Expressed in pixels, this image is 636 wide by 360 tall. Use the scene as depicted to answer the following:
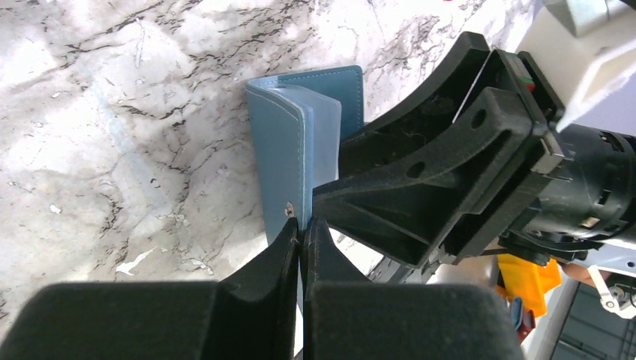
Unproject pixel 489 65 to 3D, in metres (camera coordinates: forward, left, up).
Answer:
(0.147, -0.077, 0.054)

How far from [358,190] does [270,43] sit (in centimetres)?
10.0

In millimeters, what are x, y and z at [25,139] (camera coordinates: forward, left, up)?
(123, 113, 17)

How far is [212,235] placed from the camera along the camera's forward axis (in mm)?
194

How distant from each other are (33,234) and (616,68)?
230mm

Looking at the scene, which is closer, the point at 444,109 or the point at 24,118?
the point at 24,118

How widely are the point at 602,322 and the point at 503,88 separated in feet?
8.885

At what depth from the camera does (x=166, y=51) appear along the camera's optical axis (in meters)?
0.149

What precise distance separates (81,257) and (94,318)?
0.480ft

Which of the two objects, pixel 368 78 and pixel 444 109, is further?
pixel 368 78

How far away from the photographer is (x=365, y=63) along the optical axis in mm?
250

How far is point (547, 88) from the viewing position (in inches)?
5.02

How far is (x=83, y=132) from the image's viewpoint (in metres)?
0.135

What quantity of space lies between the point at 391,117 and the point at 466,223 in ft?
0.221

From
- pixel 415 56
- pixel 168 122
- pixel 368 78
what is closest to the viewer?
pixel 168 122

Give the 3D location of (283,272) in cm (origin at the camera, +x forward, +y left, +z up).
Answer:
(8.5, 1.0, -2.3)

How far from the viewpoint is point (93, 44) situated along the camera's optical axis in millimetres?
130

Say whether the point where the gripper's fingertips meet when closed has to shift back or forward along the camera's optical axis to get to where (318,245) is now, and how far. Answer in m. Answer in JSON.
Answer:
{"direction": "back", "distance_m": 0.044}

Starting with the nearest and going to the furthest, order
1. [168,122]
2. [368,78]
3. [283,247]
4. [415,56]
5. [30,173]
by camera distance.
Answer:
1. [283,247]
2. [30,173]
3. [168,122]
4. [368,78]
5. [415,56]

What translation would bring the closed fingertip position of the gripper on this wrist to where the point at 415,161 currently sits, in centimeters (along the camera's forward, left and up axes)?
(-0.5, -4.9, 2.9)

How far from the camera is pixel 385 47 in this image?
0.858 feet

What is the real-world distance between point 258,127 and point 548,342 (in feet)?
8.557

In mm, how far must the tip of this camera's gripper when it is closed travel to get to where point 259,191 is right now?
70

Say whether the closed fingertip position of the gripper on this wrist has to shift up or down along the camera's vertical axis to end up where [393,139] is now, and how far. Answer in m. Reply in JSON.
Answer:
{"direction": "up", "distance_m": 0.044}

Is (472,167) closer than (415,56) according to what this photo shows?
Yes

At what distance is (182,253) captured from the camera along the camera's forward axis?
7.20 inches

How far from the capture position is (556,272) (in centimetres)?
75.5
